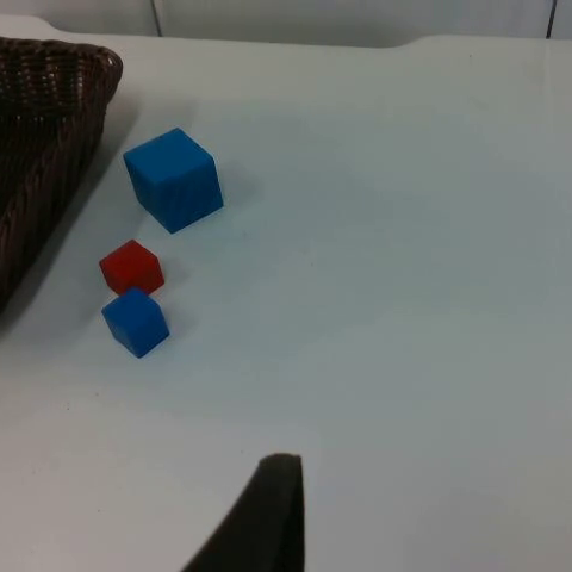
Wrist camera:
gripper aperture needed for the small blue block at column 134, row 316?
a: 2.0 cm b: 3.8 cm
b
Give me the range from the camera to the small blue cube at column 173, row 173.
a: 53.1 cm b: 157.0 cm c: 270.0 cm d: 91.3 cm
a
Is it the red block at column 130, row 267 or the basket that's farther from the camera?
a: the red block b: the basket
b
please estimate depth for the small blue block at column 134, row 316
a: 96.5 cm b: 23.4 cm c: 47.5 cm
c
